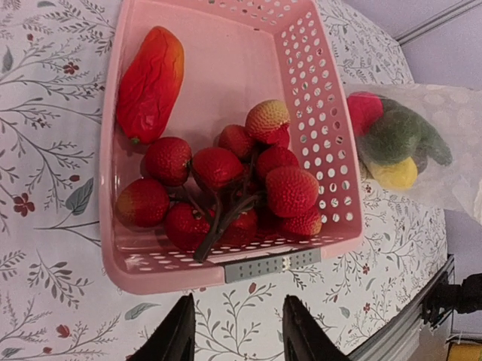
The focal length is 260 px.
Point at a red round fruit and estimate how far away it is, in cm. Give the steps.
Position in the image: (168, 157)
Edges: (168, 137), (168, 186)
Size in the image = 186 - 137 = 49 px
Actual size ≈ 3.6 cm
Depth = focal length × actual size / size in the image = 260 × 3.6 / 49 = 19.1 cm
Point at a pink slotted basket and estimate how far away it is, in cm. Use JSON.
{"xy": [253, 52], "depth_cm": 29.2}
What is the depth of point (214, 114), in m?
0.248
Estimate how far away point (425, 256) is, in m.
0.458
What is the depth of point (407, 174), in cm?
27.2
